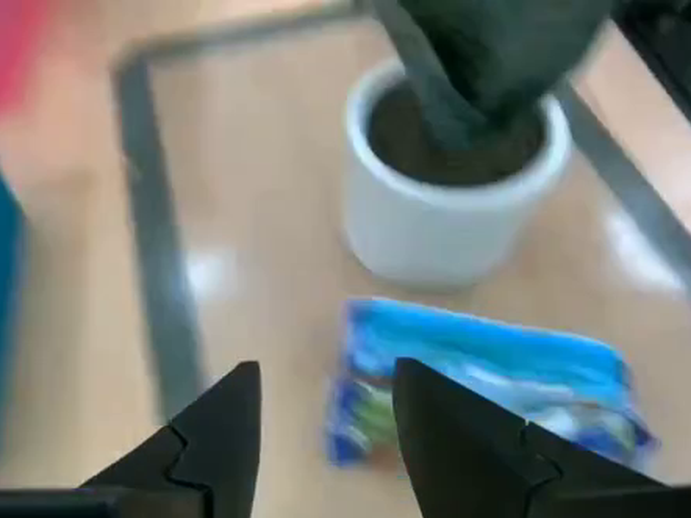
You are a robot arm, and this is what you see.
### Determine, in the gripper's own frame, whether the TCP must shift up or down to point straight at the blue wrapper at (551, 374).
Shift down.

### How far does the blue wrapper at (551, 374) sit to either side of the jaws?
10.9 centimeters right, roughly.

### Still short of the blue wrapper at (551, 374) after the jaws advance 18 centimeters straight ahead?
No.

